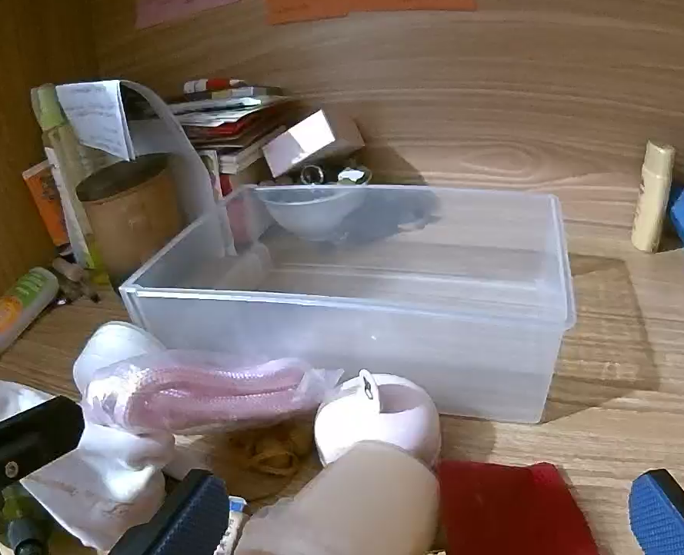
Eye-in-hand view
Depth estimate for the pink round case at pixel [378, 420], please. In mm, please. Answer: 204 millimetres
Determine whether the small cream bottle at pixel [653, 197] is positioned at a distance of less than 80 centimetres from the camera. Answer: Yes
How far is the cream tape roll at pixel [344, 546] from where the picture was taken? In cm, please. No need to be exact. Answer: 13 centimetres
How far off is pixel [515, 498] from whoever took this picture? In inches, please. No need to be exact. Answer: 7 inches
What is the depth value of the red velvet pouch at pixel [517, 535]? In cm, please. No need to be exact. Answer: 17 centimetres
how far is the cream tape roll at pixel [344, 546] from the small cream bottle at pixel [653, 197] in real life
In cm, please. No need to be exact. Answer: 38 centimetres
